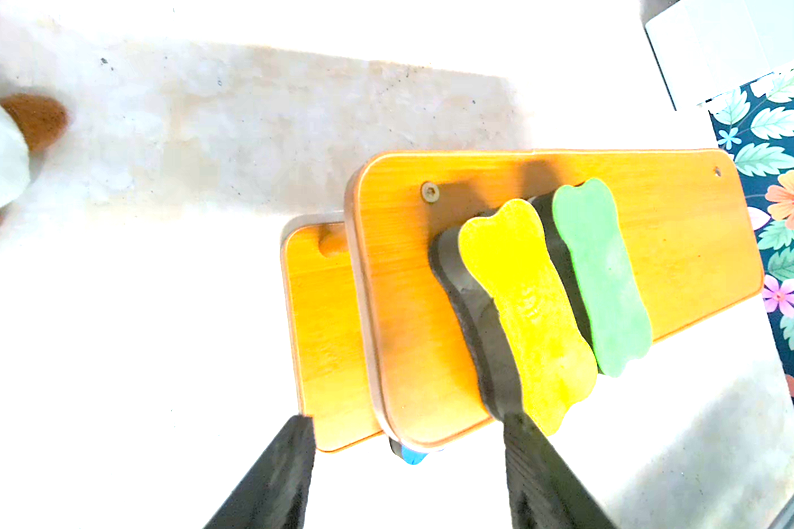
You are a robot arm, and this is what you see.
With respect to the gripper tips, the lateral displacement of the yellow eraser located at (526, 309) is 3.8 centimeters to the right.
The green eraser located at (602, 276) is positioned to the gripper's right.
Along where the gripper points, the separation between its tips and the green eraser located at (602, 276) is 6.3 centimeters.
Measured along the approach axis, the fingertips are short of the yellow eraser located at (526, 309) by 3.8 centimeters.
